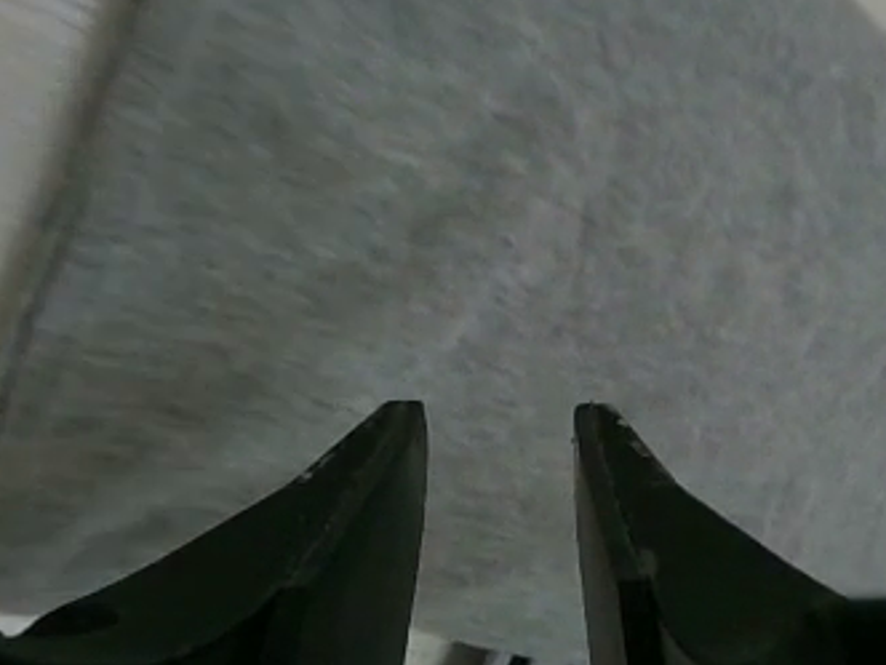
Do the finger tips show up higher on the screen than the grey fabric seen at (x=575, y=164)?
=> no
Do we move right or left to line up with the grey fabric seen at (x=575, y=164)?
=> right
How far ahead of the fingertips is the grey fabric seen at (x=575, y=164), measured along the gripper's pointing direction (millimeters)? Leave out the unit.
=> 78
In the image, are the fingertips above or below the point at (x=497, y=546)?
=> above
